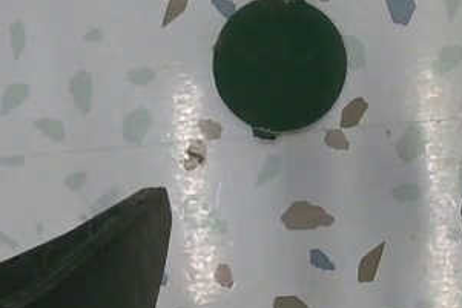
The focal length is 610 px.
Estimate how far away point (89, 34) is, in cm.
24.7
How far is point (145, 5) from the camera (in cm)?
24.6
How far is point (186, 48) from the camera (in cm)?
24.6
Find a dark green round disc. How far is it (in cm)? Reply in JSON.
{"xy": [281, 60], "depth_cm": 23.9}
